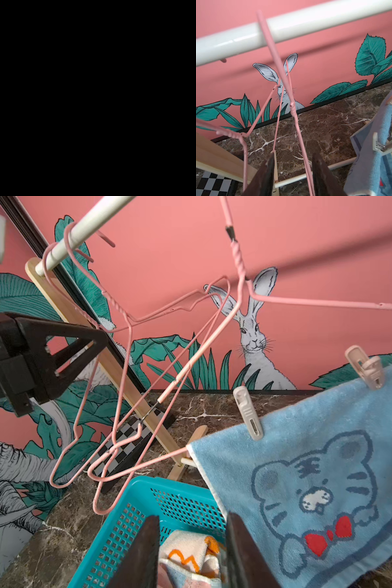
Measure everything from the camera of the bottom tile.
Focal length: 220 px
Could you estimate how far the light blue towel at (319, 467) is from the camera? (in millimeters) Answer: 274 millimeters
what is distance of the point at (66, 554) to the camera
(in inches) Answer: 19.5 inches
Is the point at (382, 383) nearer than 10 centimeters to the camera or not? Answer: no
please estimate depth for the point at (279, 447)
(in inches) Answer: 9.5 inches
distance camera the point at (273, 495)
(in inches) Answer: 10.1 inches
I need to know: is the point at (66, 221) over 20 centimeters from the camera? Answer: yes
